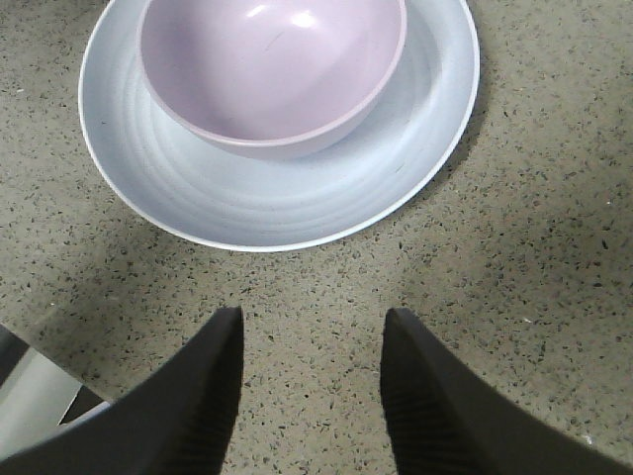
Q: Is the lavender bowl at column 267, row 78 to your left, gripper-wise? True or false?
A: True
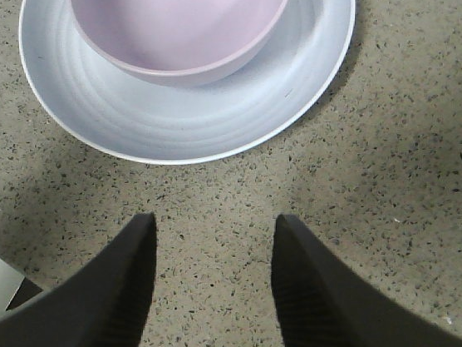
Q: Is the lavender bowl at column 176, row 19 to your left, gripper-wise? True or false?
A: True
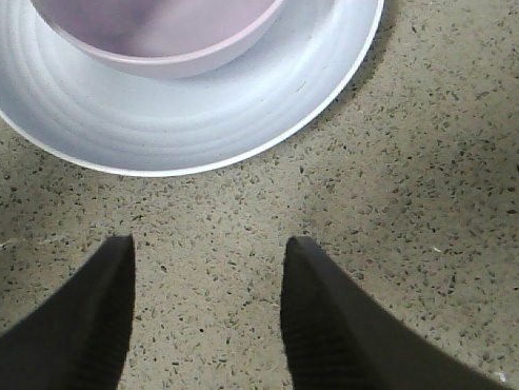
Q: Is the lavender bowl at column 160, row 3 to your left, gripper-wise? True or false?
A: True
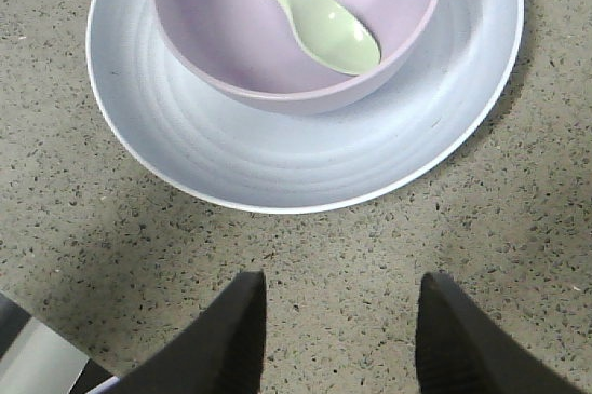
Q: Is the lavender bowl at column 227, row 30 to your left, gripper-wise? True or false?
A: True
